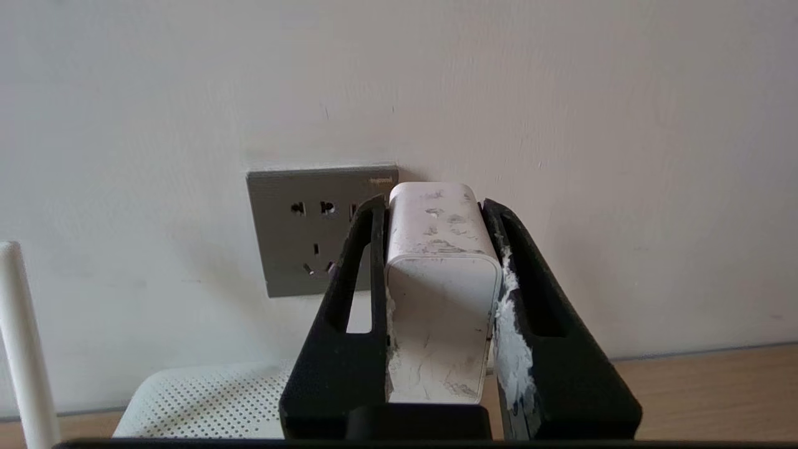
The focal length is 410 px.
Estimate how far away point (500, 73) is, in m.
0.222
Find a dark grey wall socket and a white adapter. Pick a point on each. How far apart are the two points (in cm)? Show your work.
Dark grey wall socket: pixel (300, 230), depth ≈ 24.6 cm
White adapter: pixel (439, 275), depth ≈ 9.3 cm
Difference in the image plane ≈ 7.0 cm
Depth difference = 24.6 − 9.3 = 15.3 cm
Distance = √(difference in the image plane² + depth difference²) = √(7.0² + 15.3²) = 16.8 cm
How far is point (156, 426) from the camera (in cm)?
27.1
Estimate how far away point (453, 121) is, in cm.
23.1
